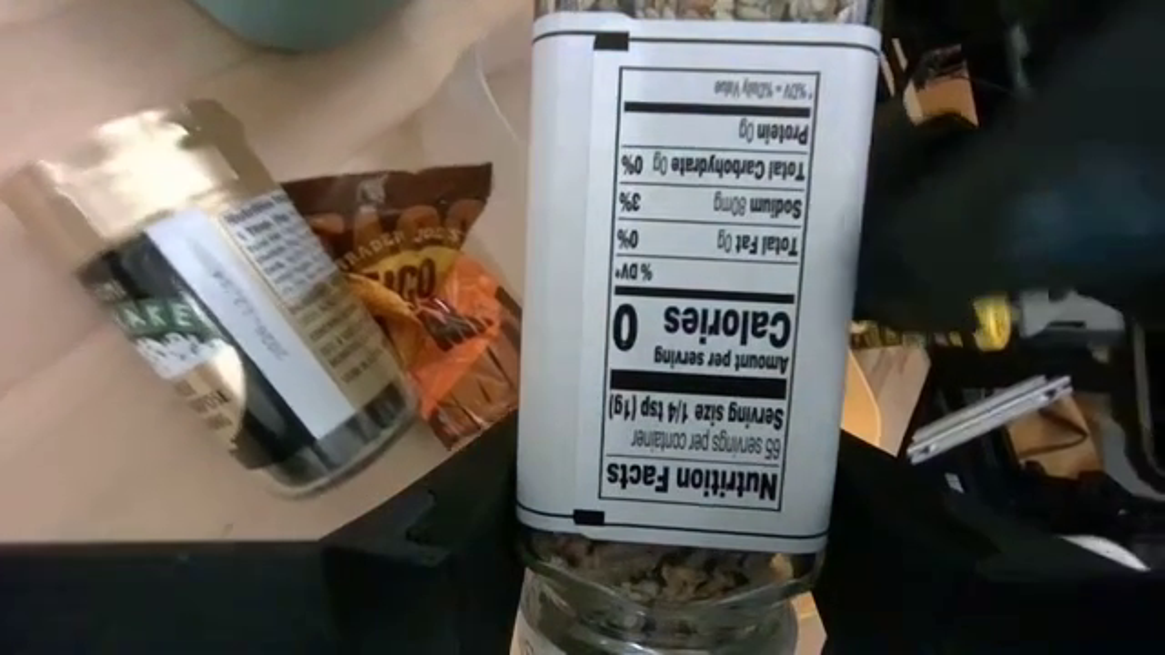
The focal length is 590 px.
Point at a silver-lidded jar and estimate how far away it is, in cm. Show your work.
Location: (155, 206)
Opposite edges: (144, 357), (300, 217)
Apparent size = √((300 - 144)² + (357 - 217)²) = 210 px
Real size ≈ 5.7 cm
Depth = focal length × real size / apparent size = 590 × 5.7 / 210 = 16.0 cm
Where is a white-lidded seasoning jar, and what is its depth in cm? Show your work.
Location: (701, 111)
Opposite edges: (525, 320), (847, 332)
Apparent size = √((847 - 525)² + (332 - 320)²) = 322 px
Real size ≈ 4.0 cm
Depth = focal length × real size / apparent size = 590 × 4.0 / 322 = 7.3 cm
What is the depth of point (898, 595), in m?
0.067
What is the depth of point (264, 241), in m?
0.162
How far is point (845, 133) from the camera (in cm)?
6.8
